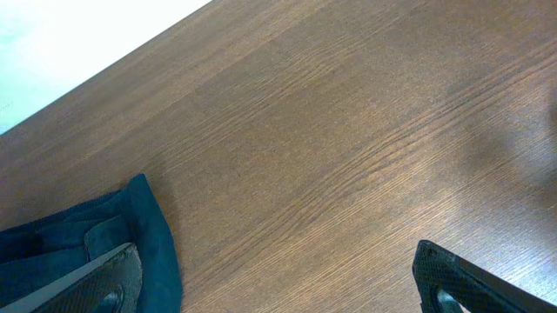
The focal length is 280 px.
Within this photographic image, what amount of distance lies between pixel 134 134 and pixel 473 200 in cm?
48.1

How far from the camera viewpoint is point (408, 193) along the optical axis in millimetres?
347

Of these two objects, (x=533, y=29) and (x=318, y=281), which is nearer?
(x=318, y=281)

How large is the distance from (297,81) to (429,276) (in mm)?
368

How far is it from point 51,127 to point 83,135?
7.2 centimetres

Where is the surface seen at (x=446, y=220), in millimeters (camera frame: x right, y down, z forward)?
(197, 74, 331)

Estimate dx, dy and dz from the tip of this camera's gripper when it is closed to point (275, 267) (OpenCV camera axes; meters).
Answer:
(-0.004, 0.102, 0.253)

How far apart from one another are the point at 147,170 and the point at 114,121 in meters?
0.115

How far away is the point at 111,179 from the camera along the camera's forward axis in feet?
1.400

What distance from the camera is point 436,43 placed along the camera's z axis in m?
0.401

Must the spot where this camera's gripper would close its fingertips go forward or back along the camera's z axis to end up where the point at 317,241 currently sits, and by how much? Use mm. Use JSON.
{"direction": "forward", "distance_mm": 254}

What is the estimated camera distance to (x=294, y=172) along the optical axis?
38.0cm

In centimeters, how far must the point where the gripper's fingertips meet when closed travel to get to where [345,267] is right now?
27.0

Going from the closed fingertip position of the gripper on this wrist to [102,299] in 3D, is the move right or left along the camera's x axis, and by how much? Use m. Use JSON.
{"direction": "left", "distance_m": 0.047}

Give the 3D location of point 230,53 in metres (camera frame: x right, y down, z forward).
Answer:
(-0.081, -0.169, 0.459)

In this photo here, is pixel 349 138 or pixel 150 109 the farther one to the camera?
pixel 150 109

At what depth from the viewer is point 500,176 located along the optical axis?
33.5cm

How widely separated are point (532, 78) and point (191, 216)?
485mm

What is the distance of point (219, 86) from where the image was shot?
1.454ft

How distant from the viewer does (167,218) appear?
392mm

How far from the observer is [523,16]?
39.0 cm

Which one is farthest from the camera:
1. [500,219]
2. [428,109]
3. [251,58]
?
[251,58]

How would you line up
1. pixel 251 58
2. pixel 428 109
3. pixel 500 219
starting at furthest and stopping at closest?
pixel 251 58 → pixel 428 109 → pixel 500 219

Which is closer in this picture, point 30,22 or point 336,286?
point 336,286

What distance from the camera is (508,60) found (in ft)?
1.232

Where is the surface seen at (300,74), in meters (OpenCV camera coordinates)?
(0.031, -0.125, 0.425)

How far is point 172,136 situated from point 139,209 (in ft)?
0.399
